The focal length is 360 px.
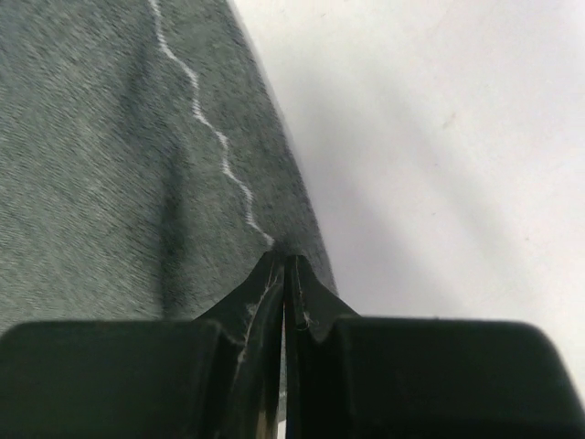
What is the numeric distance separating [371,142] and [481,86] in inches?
1.73

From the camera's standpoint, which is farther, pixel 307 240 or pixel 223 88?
pixel 307 240

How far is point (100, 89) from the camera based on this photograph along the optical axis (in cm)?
11.3

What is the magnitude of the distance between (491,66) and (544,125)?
3.6 centimetres

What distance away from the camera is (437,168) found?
14.2 cm

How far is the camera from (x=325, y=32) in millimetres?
112

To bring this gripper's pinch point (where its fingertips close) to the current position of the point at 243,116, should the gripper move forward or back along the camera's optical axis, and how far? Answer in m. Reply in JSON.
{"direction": "back", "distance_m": 0.027}

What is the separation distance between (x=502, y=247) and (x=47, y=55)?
193 mm

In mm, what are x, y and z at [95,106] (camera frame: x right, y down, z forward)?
(-64, -39, 114)

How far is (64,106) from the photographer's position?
4.48 inches

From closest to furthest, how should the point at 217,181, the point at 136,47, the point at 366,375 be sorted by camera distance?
the point at 366,375, the point at 136,47, the point at 217,181

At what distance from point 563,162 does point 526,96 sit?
3.7 centimetres

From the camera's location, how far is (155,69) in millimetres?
112

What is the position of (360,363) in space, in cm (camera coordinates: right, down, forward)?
(0.6, 1.2, 3.2)

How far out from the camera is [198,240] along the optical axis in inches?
5.52

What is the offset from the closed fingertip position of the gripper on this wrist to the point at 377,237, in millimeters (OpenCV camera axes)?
(38, -14, 4)

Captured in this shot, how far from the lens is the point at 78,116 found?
0.378 ft

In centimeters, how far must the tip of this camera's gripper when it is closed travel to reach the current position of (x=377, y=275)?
4.3

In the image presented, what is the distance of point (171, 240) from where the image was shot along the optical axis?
0.456 feet

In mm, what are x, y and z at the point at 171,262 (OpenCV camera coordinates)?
(-49, 15, 143)

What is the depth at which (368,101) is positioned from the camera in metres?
0.125

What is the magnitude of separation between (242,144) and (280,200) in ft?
0.085

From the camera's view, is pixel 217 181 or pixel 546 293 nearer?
pixel 217 181

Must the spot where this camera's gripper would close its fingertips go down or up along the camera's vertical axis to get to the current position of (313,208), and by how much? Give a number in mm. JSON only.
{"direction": "up", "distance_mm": 25}

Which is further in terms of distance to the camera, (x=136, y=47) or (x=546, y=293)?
(x=546, y=293)

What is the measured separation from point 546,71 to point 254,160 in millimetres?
111

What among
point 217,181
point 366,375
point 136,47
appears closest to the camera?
point 366,375
